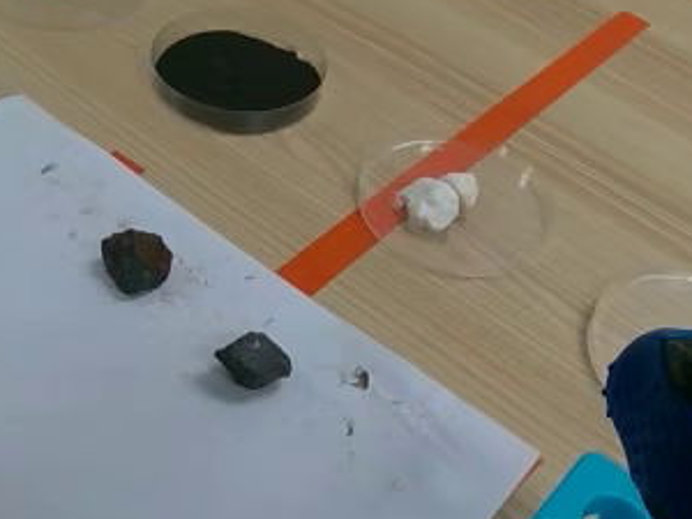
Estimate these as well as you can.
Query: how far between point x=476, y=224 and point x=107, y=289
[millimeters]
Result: 169 mm
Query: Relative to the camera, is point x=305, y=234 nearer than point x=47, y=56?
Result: yes
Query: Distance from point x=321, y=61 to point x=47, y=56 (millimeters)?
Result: 141 mm
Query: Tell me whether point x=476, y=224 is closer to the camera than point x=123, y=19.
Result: yes
